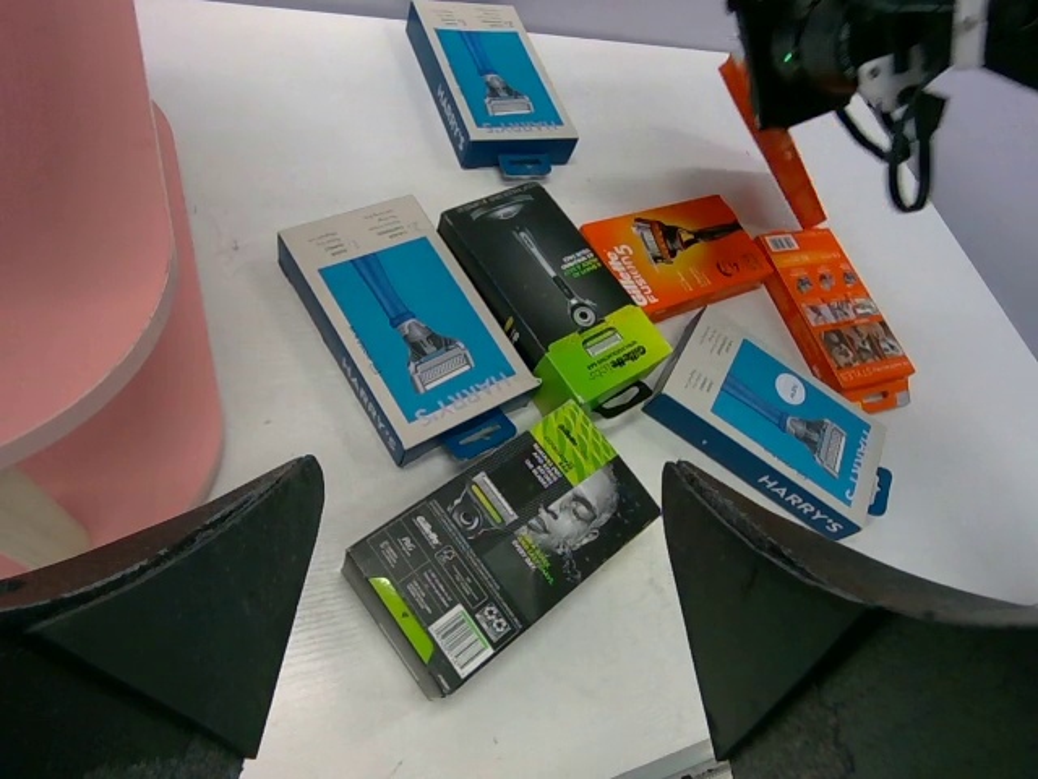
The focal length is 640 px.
If the orange Gillette Fusion pack @ (845,340) tows the blue pack @ (503,112) behind it, which way is the pair heading in the image, right or left? Format: JSON
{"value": "right"}

Is the orange Gillette Fusion pack @ (845,340) closer to the left or right edge of the photo? Format: JSON
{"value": "right"}

If you slide a sheet of paper down over the printed photo from its top edge, which of the black-lime pack @ (574,323) or the blue pack @ (503,112) gets hidden first? Format: JSON
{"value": "the blue pack"}

Measuring in pixels up from the bottom edge of the photo, is the blue pack @ (503,112) at a lesser height than the black-lime pack @ (574,323)? Format: JSON
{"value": "no"}

